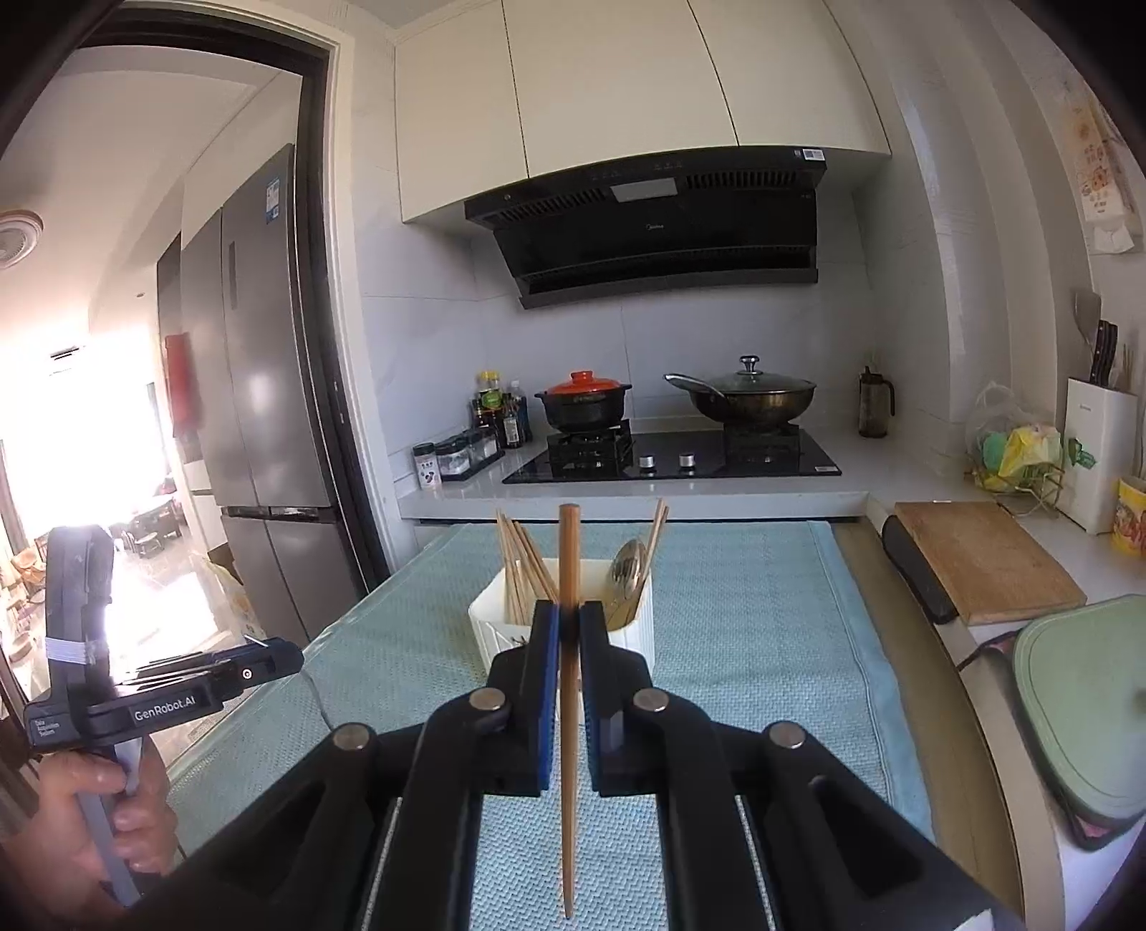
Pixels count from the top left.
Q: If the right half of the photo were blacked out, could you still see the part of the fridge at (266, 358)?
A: yes
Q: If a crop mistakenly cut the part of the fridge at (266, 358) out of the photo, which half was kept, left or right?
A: right
